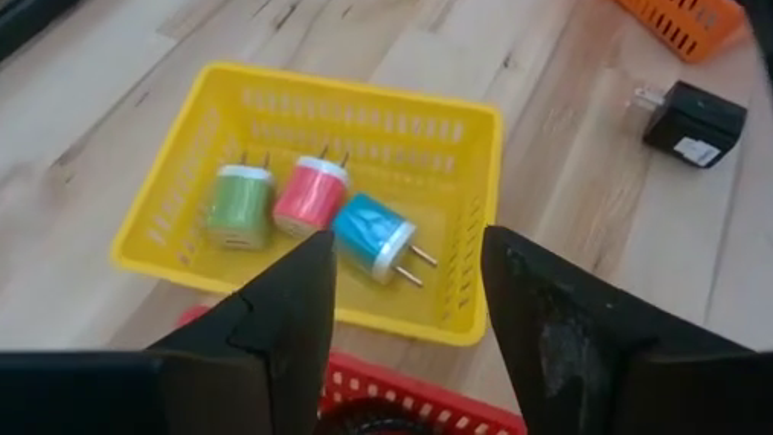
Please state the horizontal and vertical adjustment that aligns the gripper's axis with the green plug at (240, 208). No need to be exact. The gripper should go 7 cm left and 5 cm down.
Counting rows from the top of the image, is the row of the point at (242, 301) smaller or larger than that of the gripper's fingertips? The row number is larger for the point at (242, 301).
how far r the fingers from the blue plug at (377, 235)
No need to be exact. approx 12 cm
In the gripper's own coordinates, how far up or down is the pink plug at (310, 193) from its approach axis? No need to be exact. The up/down offset of the pink plug at (310, 193) from the tool axis, in the tool frame, is 4 cm down.
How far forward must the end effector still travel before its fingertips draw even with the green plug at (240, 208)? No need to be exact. The green plug at (240, 208): 12 cm.
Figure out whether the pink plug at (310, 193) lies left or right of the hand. I'm going with left.
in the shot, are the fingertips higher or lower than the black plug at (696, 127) In the shot, the fingertips appear lower than the black plug at (696, 127).
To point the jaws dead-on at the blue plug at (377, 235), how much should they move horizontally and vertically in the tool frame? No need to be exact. To center the blue plug at (377, 235) on the tool axis, the gripper moves 1 cm left and 5 cm down.
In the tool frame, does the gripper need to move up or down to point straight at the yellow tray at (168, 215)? Move down.
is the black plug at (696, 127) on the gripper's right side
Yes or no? Yes
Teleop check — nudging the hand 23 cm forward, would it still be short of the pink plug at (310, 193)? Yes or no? No
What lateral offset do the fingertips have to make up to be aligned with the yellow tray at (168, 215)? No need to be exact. Approximately 10 cm left.
